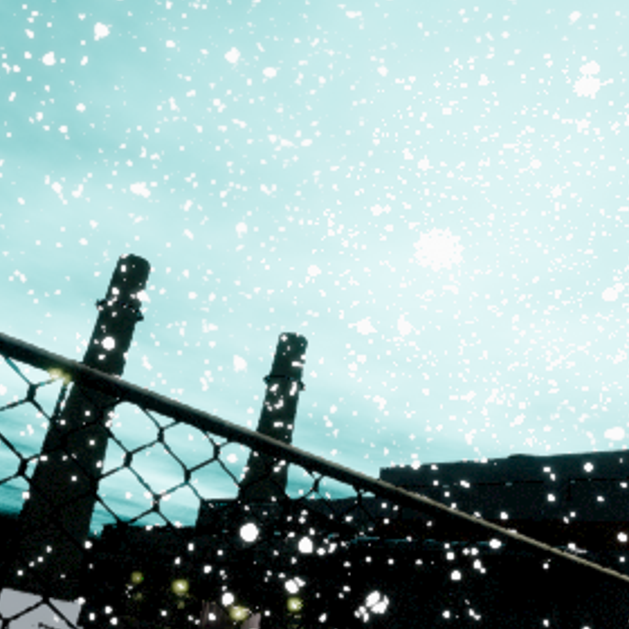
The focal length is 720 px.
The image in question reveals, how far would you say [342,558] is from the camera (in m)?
35.0

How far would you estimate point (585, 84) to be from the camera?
3.21 m

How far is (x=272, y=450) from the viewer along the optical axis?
169cm

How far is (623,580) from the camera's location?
8.12ft

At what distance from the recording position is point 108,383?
1.46m

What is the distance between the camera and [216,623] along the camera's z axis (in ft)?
140

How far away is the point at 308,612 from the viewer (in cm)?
3527

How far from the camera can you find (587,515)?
27.0 m
